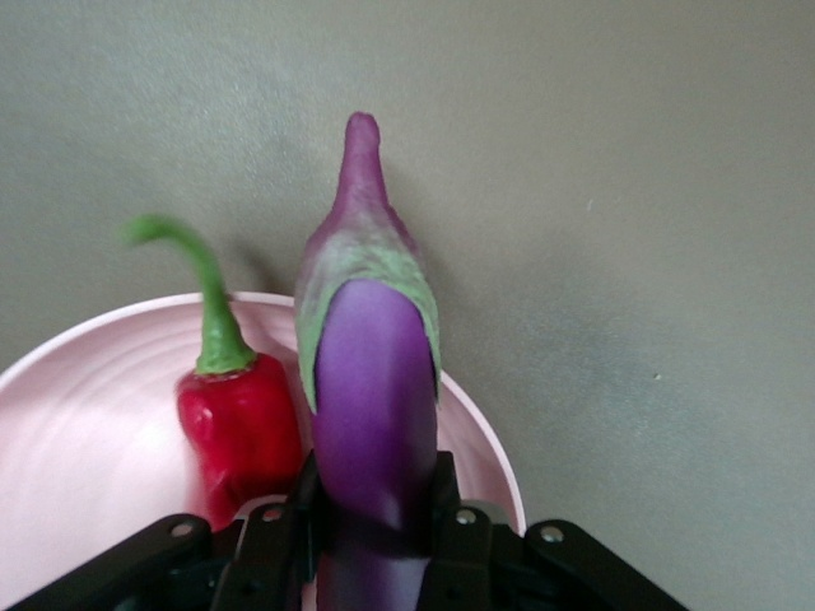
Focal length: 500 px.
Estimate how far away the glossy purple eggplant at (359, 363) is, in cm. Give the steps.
Actual span ≈ 3.4 cm
Endpoints: (300, 367), (438, 359)
Apparent span = sqrt((438 - 300)^2 + (367 - 359)^2) = 138 px
Distance from the camera = focal length * actual span / apparent span = 500 * 3.4 / 138 = 12.3 cm
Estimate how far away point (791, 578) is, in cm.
22.0
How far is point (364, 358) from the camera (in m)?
0.12
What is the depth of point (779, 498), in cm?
21.2
